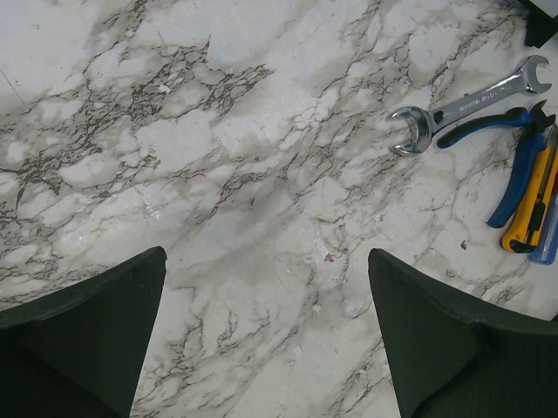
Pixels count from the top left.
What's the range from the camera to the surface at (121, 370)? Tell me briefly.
From the viewpoint of this photo, the surface at (121, 370) is 10.8 centimetres away.
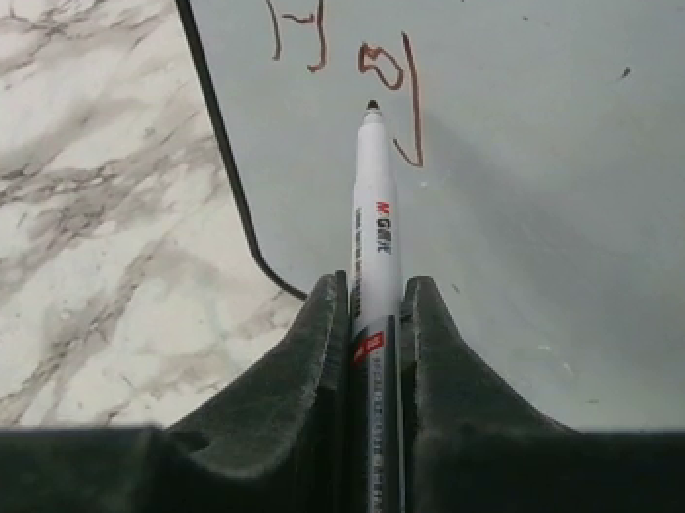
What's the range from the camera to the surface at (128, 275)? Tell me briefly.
From the viewpoint of this photo, the surface at (128, 275) is 39.3 centimetres away.
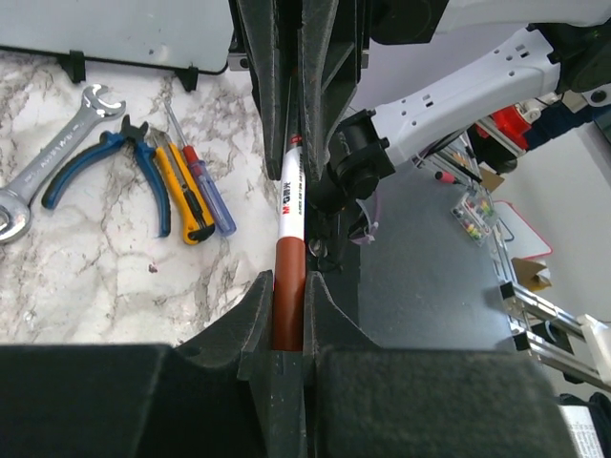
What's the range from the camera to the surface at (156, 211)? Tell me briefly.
From the viewpoint of this photo, the surface at (156, 211) is 39.9 centimetres away.
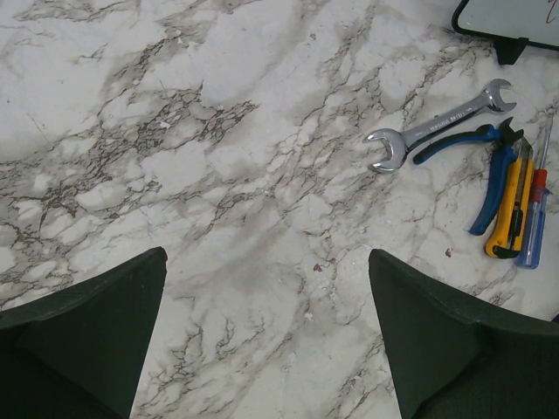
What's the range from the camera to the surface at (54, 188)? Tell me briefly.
From the viewpoint of this photo, the surface at (54, 188) is 28.4 centimetres away.
